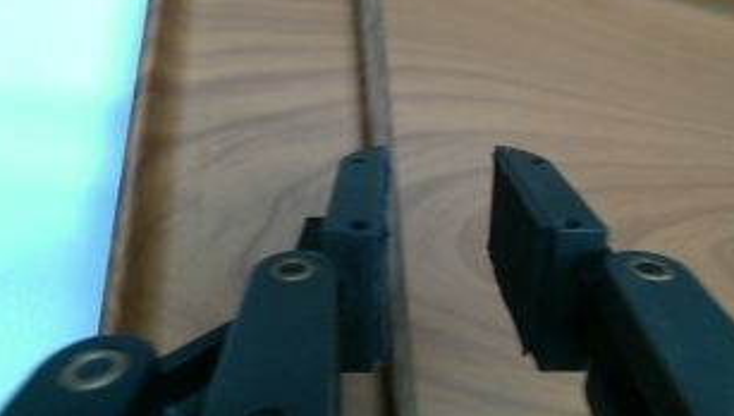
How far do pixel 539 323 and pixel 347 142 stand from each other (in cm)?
7.7

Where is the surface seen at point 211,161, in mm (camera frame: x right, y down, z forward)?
(-35, -11, 122)

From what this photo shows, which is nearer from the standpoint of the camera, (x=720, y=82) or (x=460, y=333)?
(x=460, y=333)

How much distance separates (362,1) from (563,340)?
0.12m

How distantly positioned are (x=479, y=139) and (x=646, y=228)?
61 millimetres

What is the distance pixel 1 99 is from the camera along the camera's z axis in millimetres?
118

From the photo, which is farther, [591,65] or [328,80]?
[591,65]

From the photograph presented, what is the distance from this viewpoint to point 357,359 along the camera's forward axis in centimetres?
8.0

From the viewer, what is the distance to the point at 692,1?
0.21 m

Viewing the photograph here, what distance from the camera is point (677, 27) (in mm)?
201

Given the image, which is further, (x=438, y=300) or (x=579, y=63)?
(x=579, y=63)

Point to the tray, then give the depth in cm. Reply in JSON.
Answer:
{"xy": [644, 106], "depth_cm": 17.7}

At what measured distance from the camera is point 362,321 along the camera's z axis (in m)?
0.08

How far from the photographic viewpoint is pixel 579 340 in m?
0.07

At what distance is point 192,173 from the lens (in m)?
0.12

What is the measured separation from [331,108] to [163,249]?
5.4 centimetres

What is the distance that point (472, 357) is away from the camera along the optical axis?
0.12 meters

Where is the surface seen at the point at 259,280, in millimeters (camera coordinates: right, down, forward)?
(-14, 10, 71)
